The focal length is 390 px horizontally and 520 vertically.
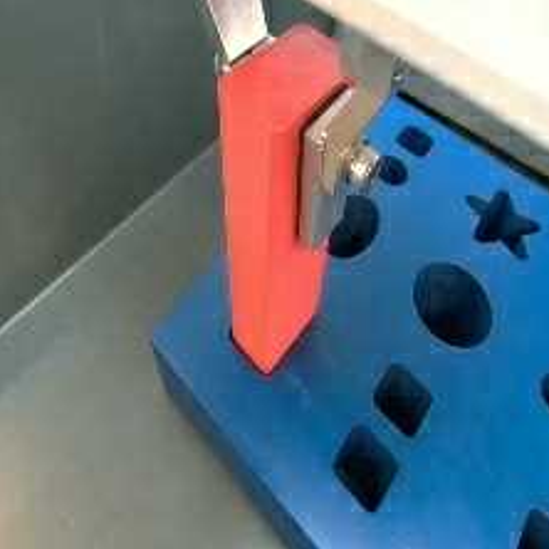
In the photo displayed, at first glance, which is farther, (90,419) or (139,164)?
(139,164)

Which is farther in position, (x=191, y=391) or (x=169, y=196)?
(x=169, y=196)

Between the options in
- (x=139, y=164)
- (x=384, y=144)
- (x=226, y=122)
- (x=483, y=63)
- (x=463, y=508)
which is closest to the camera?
(x=483, y=63)

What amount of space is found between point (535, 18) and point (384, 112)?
0.237 m

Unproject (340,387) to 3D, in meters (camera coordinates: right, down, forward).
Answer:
(0.031, 0.040, 0.185)

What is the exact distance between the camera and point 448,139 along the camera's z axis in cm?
27.6

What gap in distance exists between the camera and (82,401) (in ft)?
0.740

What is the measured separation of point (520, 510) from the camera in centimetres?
16.3

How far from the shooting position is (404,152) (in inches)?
10.50

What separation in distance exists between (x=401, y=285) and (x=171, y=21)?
214mm

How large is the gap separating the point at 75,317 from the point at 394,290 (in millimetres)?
202

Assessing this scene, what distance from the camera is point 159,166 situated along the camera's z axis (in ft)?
1.002

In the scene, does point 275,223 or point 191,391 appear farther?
point 191,391

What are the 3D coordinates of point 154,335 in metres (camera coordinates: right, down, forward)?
(-0.060, 0.023, 0.193)

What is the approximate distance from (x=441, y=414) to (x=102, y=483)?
176 mm

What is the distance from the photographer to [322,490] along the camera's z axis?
0.533ft

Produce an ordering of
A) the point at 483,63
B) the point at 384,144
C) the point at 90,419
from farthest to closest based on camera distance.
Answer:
1. the point at 384,144
2. the point at 90,419
3. the point at 483,63

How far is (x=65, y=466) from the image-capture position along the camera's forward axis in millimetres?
208

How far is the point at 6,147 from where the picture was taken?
222mm

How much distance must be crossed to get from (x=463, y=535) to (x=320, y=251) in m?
0.105

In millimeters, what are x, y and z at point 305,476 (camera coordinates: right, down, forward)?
(13, 65, 165)

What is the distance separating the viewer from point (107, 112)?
0.261 m

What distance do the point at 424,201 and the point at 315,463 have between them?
0.479 feet
